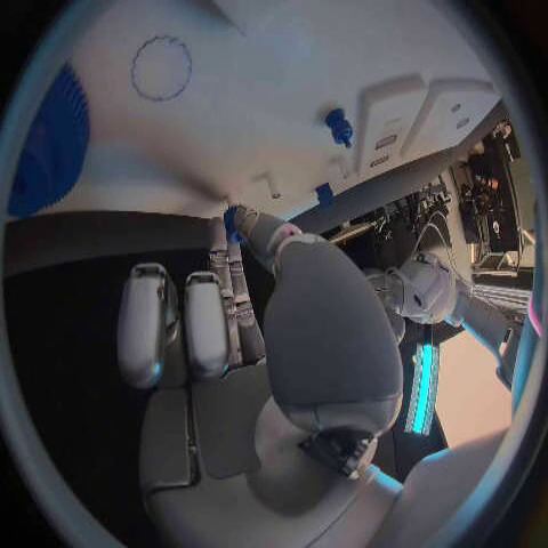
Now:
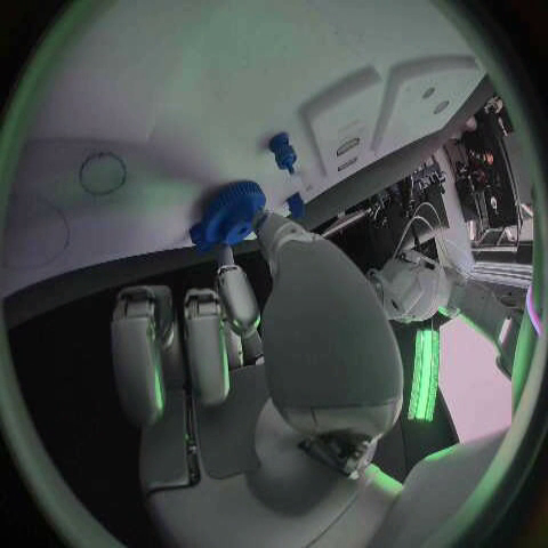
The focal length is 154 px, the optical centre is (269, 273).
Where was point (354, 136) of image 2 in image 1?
[394, 132]
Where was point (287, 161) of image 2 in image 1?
[343, 135]
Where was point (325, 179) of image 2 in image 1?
[357, 173]
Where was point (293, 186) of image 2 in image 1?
[330, 173]
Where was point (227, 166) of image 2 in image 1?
[285, 126]
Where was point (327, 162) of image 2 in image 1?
[366, 152]
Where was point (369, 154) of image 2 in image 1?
[397, 157]
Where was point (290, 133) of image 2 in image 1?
[346, 111]
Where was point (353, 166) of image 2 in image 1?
[383, 165]
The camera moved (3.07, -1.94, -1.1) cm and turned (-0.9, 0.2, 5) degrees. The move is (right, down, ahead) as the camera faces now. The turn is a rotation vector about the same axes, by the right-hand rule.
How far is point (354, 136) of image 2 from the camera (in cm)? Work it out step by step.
In image 1: (394, 132)
Lens distortion: too large to triangulate
Depth by eye ≈ 10.0 cm
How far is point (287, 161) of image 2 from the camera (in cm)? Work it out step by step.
In image 1: (343, 135)
Lens distortion: too large to triangulate
Depth by eye ≈ 8.9 cm
